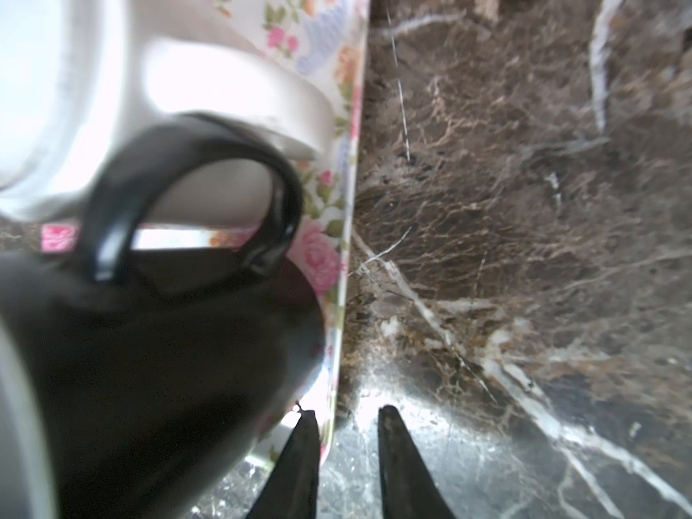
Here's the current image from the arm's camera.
From the lens, the point at 498,269 is about 11 centimeters away.
Of the pair the point at 19,159 and the point at 475,47, the one farther out is the point at 475,47.
The point at 571,92 and the point at 502,169 sit about 3 centimeters from each other.
Looking at the point at 34,190 and the point at 543,79, what sits nearer the lens is the point at 34,190.
The distance from the camera to the point at 502,169 is 11 centimeters.
The range from the camera to the point at 571,92 is 10 centimeters.
Straight-line distance, the point at 498,269 to the point at 543,79: 6 centimeters.
The point at 19,159 and the point at 475,47 sit about 14 centimeters from each other.
